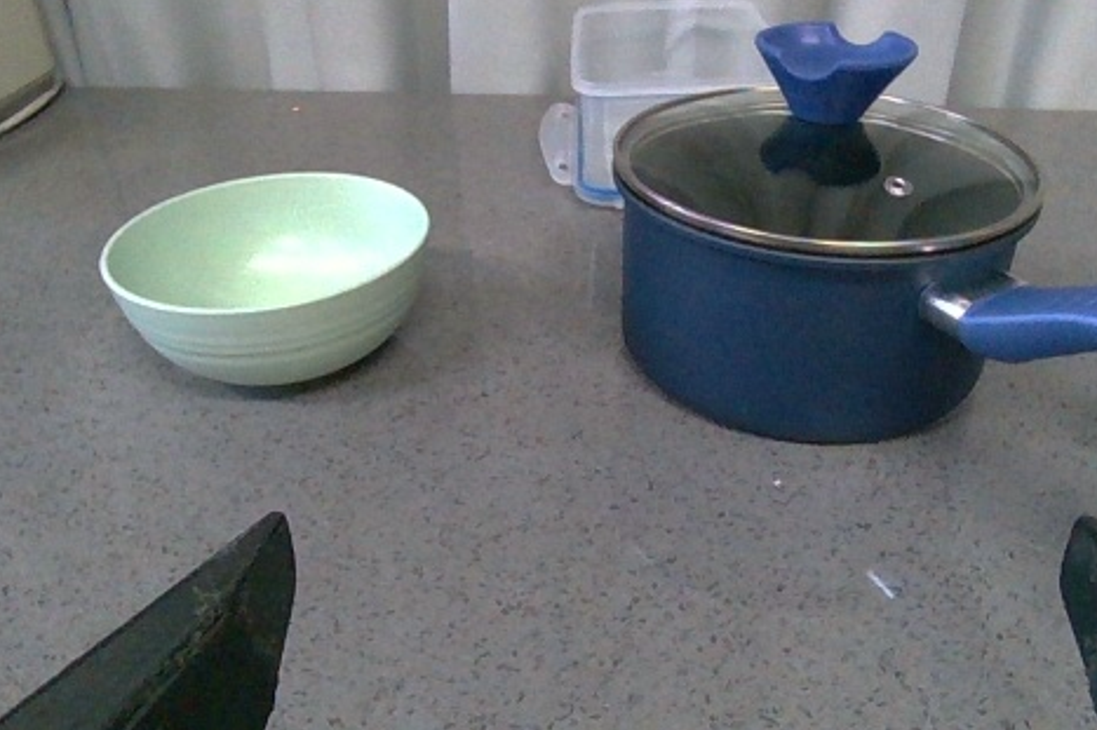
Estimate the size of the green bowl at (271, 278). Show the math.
Physical span ≈ 12.3 cm
Edges: (104, 279), (419, 279)
Span in the image = 419 - 104 = 315 px
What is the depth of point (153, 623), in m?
0.08
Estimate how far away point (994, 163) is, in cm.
37.8
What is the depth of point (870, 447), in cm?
36.7
